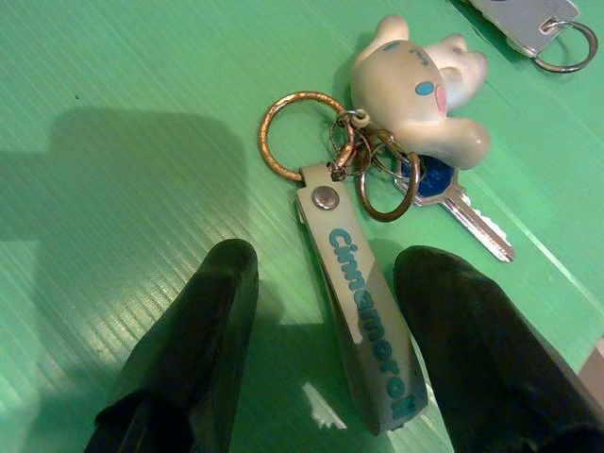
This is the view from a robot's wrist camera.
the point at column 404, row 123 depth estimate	10 cm.
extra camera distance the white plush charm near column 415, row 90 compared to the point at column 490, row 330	4 cm.
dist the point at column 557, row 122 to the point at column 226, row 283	13 cm.
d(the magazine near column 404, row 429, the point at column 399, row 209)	No magazine in view.
